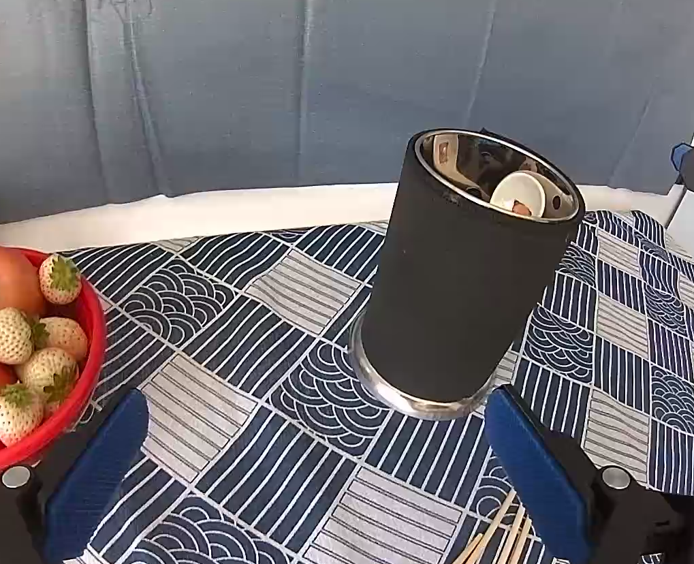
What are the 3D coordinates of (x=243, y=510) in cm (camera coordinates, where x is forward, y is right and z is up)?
(21.1, -5.7, -13.2)

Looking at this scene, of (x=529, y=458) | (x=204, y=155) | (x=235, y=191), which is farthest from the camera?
(x=235, y=191)

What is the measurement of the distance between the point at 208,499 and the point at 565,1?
589mm

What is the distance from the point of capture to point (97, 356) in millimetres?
200

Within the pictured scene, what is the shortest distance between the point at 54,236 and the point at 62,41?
0.688 ft

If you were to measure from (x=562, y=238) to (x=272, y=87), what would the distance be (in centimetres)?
29.8

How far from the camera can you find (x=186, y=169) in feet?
1.310

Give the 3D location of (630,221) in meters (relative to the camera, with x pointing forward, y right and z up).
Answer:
(0.546, 0.448, 0.090)

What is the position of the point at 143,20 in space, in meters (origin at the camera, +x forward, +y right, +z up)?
(0.279, -0.172, 0.227)

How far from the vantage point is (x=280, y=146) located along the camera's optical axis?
16.36 inches

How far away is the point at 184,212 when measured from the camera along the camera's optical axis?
406 millimetres

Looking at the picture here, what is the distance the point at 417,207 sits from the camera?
8.13 inches

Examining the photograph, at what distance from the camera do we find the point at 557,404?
298 mm

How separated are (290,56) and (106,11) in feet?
0.582

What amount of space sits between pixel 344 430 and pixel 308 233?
0.205 meters

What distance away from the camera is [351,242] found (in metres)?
0.406

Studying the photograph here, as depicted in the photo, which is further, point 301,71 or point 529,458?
point 301,71

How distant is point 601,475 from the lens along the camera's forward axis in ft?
0.225

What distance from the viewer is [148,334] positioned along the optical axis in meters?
0.290

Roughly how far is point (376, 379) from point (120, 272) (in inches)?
9.19

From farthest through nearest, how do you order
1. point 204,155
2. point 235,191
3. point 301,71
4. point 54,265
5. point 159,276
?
point 235,191 > point 204,155 > point 301,71 > point 159,276 > point 54,265

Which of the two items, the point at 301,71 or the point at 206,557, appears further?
the point at 301,71

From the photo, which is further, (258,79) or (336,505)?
(258,79)
